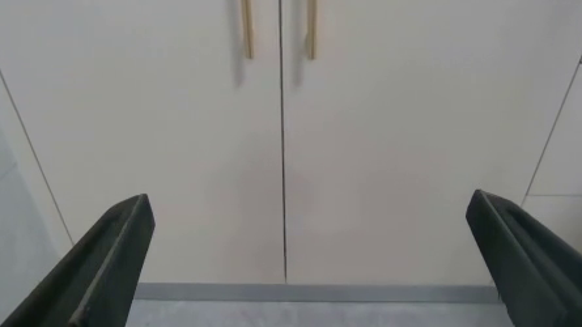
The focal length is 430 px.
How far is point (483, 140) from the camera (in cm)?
66.1
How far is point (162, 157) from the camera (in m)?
0.701
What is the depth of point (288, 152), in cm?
68.8
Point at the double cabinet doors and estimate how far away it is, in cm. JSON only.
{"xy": [413, 128], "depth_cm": 65.2}
